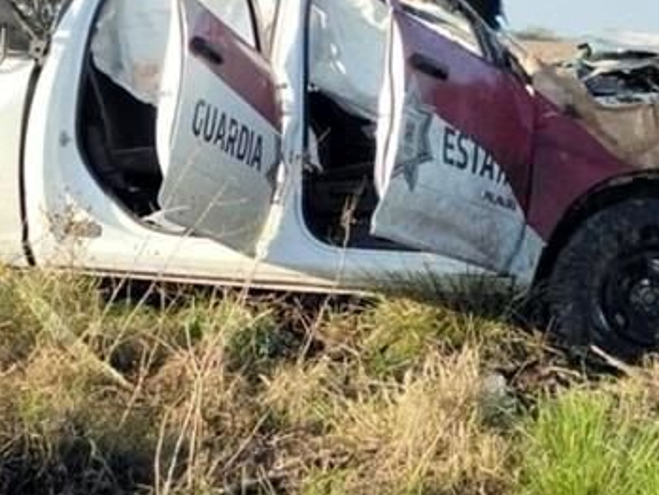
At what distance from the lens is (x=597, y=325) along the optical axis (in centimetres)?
700

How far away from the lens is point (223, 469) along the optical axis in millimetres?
5509

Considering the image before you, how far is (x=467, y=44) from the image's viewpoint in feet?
23.4

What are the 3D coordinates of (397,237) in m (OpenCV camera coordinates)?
(0.27, -0.04, 6.64)

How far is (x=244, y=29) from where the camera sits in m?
7.42

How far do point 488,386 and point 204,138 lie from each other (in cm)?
144

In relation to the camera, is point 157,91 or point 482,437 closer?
point 482,437

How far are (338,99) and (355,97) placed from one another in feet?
0.28

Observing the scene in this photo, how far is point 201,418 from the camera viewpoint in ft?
18.5

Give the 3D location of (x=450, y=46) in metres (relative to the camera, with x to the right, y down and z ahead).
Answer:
(0.50, -0.84, 6.87)

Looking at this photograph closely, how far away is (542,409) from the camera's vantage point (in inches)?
237

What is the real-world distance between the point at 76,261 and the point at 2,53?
3.26ft

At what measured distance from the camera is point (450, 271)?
6928 millimetres

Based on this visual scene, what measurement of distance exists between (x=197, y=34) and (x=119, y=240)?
3.44 feet

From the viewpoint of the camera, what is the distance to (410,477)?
5.43 meters

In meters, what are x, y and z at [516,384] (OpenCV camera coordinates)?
(0.74, 0.54, 6.63)

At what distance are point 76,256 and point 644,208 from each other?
241cm

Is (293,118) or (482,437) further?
(293,118)

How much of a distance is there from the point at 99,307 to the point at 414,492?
1.94m

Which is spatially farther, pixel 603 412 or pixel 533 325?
pixel 533 325

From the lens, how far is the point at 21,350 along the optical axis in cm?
633
